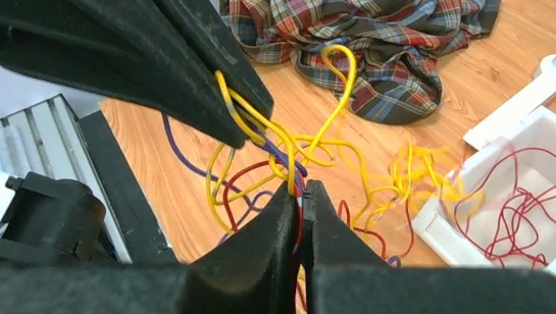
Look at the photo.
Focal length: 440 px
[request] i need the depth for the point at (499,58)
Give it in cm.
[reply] ~58 cm
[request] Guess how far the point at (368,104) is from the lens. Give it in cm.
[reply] ~54 cm
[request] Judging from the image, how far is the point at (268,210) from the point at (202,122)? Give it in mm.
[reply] ~33 mm
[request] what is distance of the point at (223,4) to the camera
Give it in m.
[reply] ~0.60 m
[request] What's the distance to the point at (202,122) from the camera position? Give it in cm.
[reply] ~13 cm
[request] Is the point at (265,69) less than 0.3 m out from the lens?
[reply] No
